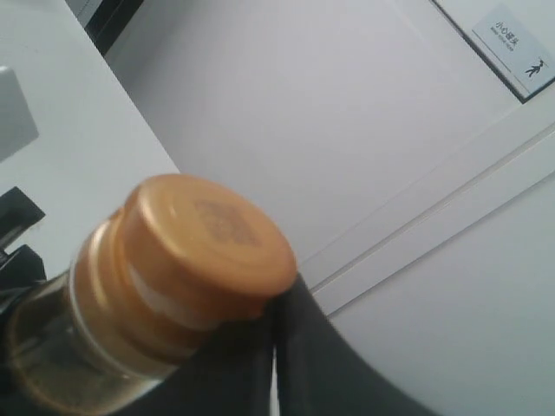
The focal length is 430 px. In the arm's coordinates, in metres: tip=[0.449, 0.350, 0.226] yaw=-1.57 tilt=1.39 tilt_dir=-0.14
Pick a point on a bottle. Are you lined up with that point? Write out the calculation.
Bottle: at (187, 259)
Spot straight below the gripper: below the picture
Gap right in the picture ≈ -0.035 m
Gap up in the picture ≈ -0.018 m (measured parallel to the ground, though from here the point appears above the landing spot)
Picture right, in the arm's axes = (cos(yaw), sin(yaw)) = (cos(-1.57), sin(-1.57)) = (0.001, -1.000)
Picture up, in the arm's axes = (-sin(yaw), cos(yaw)) = (1.000, 0.001)
Move = gap right × picture right + gap up × picture up = -0.035 × (0.001, -1.000) + (-0.018) × (1.000, 0.001) = (-0.018, 0.035) m
Target = tip + move = (0.449, 0.350) + (-0.018, 0.035) = (0.431, 0.385) m
Length of the move = √((-0.018)² + 0.035²) = 0.039 m
Lined up (within 0.02 m)? 0.039 ≥ 0.02, so no
